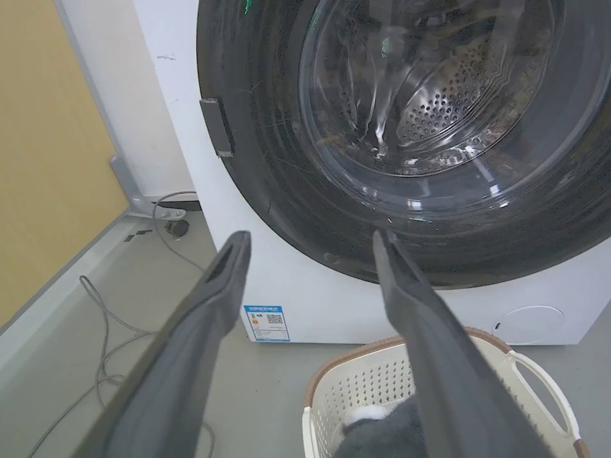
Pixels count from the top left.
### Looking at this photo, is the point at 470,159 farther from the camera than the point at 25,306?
No.

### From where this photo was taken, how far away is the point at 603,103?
280 millimeters.

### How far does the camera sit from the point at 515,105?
355 millimeters.

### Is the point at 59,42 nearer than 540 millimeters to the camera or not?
No.

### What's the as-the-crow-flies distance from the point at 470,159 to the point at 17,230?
933 millimeters.

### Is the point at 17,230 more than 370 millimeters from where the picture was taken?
Yes.

